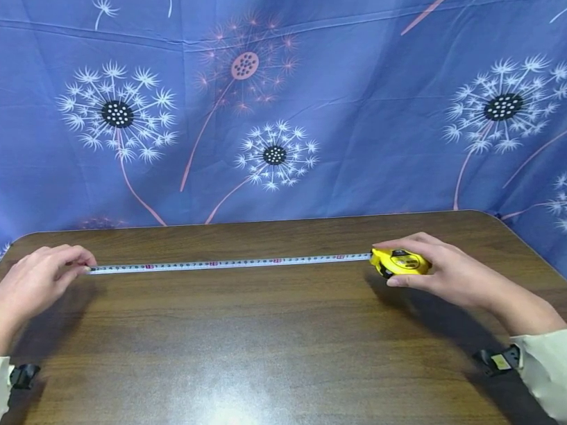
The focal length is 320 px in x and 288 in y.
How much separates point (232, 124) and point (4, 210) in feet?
1.563

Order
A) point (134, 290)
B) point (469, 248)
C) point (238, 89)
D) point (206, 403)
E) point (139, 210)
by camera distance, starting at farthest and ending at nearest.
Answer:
1. point (469, 248)
2. point (139, 210)
3. point (134, 290)
4. point (238, 89)
5. point (206, 403)

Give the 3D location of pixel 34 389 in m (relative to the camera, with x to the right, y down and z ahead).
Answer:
(-0.335, 0.269, 0.386)

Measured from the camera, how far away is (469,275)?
452 millimetres

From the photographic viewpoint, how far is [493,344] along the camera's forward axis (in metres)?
0.531

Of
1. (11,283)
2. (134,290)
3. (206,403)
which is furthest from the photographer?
(134,290)

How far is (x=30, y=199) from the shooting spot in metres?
0.534

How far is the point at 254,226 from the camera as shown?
0.699 m

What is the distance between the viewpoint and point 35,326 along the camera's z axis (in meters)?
0.455

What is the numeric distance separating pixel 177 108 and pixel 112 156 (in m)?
0.159

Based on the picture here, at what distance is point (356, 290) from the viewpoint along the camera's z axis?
0.580 metres

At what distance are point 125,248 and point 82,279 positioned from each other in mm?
100

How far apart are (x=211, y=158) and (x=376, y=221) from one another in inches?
15.13

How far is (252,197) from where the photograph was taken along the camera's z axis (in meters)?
0.641

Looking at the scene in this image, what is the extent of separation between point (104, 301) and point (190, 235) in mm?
217

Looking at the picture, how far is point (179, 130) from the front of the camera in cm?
48.6

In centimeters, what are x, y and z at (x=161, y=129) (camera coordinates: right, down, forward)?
(-19.3, -14.7, 48.2)

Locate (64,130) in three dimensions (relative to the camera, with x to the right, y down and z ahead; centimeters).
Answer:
(-34.8, -14.7, 45.4)

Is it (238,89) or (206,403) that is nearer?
(206,403)

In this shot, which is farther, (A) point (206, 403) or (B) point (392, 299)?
(B) point (392, 299)

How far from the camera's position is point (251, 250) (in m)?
0.634

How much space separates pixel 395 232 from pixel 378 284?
164 mm

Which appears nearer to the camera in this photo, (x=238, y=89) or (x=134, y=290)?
(x=238, y=89)
